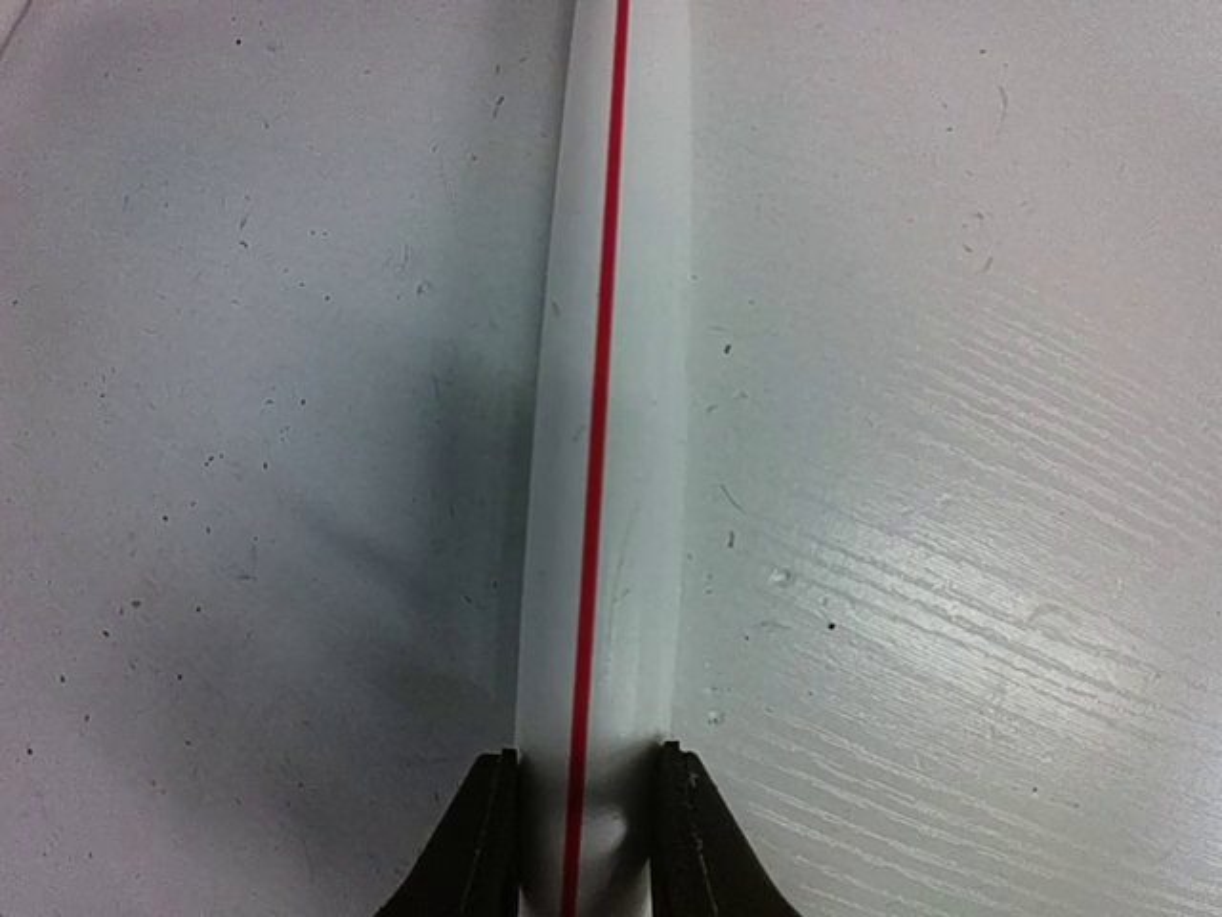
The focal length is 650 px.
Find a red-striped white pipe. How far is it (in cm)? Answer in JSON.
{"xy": [604, 535], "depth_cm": 10.5}
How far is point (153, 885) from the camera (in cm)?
12.3
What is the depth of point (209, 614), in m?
0.130
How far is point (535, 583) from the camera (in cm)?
11.2
